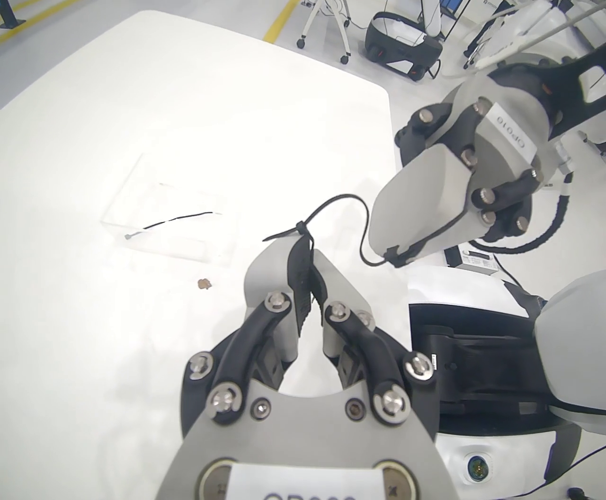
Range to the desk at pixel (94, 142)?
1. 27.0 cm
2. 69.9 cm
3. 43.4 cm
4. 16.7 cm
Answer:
1.
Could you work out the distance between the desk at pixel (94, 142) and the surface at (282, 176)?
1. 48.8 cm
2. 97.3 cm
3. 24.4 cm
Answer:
3.
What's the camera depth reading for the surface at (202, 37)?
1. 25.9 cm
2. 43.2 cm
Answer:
2.
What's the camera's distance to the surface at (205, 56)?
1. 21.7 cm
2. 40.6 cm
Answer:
2.
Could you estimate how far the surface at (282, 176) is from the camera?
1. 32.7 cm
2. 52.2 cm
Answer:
1.
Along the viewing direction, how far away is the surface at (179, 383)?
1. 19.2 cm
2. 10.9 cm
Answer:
1.
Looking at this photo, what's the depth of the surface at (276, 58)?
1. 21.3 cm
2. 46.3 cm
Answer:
2.
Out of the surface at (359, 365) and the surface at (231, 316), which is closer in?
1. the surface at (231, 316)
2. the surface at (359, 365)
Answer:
2.
